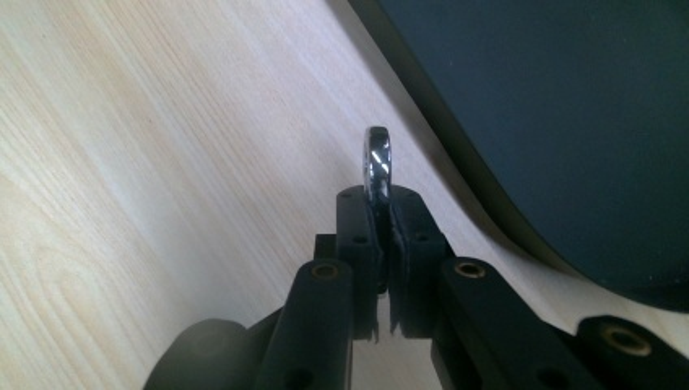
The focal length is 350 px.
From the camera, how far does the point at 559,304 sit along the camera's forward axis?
14.2cm

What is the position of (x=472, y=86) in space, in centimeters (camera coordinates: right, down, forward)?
(5.1, -4.3, 14.1)

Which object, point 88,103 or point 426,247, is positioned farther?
point 88,103

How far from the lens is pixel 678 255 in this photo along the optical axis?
0.14 meters

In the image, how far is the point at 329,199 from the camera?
0.465 ft

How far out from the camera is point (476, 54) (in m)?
0.14

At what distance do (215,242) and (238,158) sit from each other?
3.5 cm

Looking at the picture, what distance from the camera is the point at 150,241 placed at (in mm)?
141

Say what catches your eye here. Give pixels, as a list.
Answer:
- small shiny metal ring (377,158)

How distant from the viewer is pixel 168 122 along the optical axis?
0.14 metres

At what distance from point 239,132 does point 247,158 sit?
0.01 m

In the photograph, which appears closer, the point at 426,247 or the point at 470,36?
the point at 426,247

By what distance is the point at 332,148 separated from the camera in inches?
5.59

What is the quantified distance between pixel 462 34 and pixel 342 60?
0.05 m

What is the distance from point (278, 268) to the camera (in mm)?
142

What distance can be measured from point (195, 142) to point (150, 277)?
0.06 meters

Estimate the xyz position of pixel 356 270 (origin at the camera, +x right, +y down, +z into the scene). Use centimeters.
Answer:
(0.3, 1.7, 7.7)

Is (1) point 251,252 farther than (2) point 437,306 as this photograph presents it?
Yes
